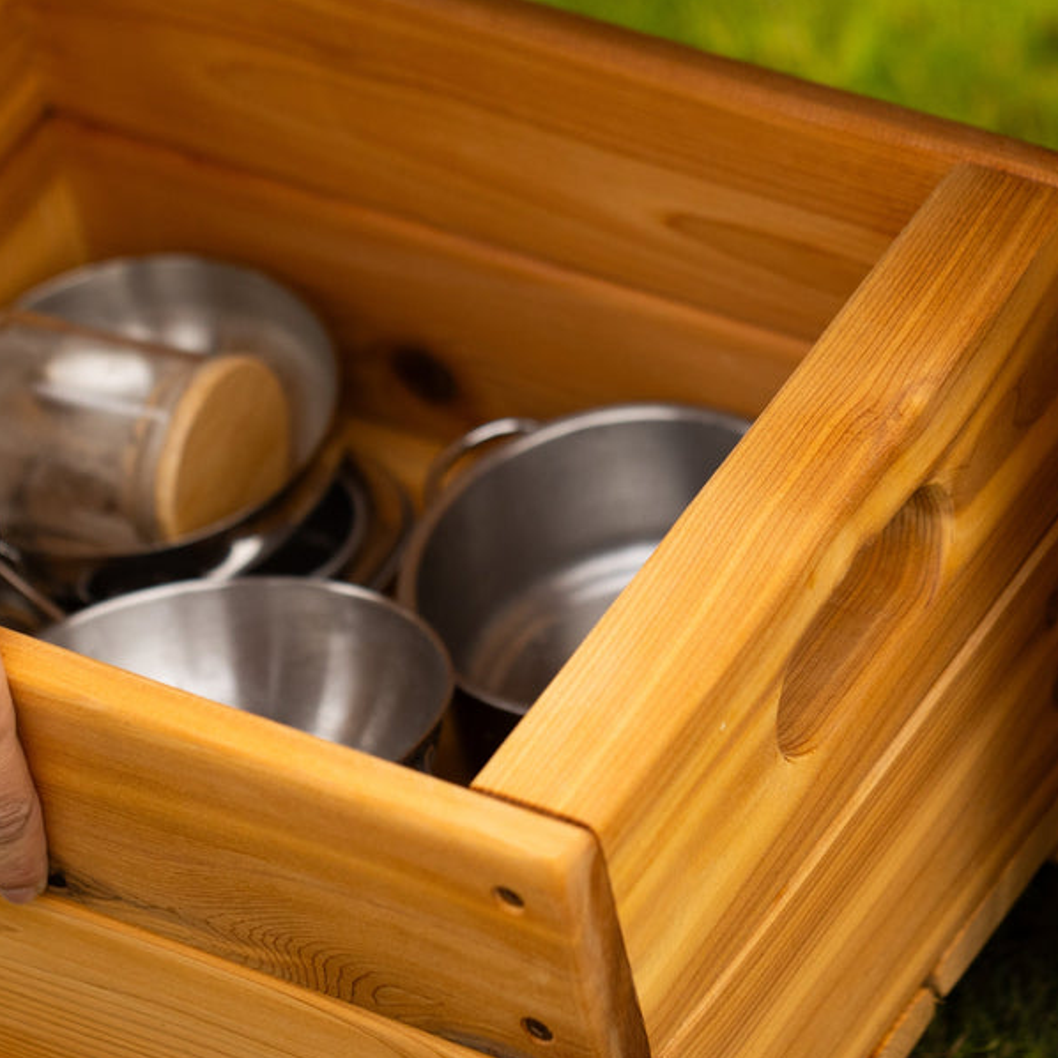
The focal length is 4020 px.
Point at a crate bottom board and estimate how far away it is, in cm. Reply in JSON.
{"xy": [131, 1028], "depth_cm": 119.5}
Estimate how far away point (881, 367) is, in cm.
113.0
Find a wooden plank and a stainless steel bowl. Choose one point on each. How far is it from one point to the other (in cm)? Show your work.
Wooden plank: at (94, 756), depth: about 110.0 cm
Stainless steel bowl: at (283, 653), depth: about 132.4 cm
Gap in the image plane: about 4.9 cm
Depth gap = 132.4 - 110.0 = 22.4 cm
Distance = sqrt(gap in the image plane^2 + depth gap^2) = sqrt(4.9^2 + 22.4^2) = 22.9 cm
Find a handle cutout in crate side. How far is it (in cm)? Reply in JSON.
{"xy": [864, 623], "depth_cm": 115.5}
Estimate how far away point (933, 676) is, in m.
1.179
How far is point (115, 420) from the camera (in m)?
1.365
